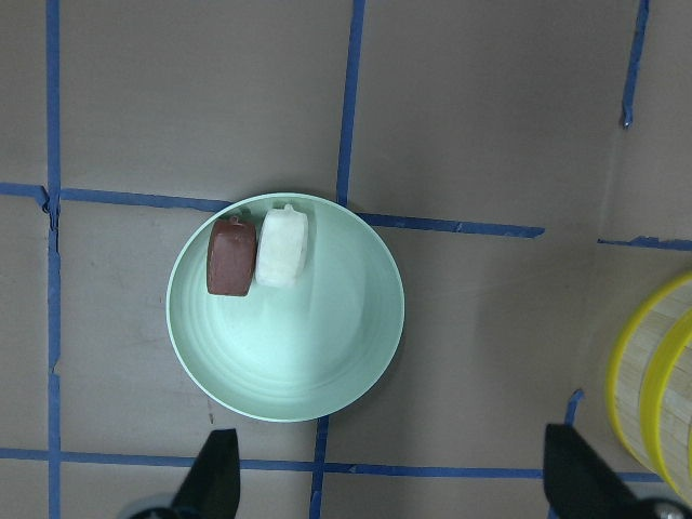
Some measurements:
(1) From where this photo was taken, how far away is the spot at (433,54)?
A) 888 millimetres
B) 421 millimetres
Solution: B
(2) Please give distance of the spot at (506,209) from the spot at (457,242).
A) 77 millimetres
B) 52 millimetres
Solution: B
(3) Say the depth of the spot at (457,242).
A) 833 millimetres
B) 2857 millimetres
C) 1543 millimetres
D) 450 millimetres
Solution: D
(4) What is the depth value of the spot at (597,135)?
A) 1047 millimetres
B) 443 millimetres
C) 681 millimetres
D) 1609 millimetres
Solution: B
